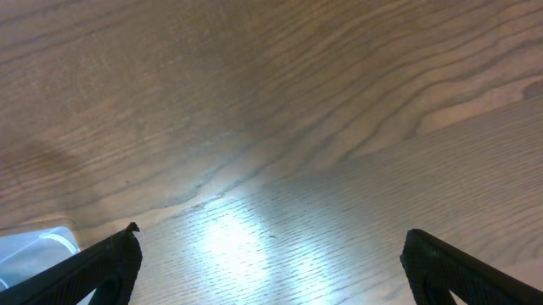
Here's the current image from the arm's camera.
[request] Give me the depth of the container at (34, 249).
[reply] 300 mm.
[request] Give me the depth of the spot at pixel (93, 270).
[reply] 74 mm.
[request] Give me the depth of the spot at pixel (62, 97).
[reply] 259 mm.
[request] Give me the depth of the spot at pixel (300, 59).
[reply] 249 mm.
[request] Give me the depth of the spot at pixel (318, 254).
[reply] 299 mm.
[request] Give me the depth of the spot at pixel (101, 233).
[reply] 295 mm.
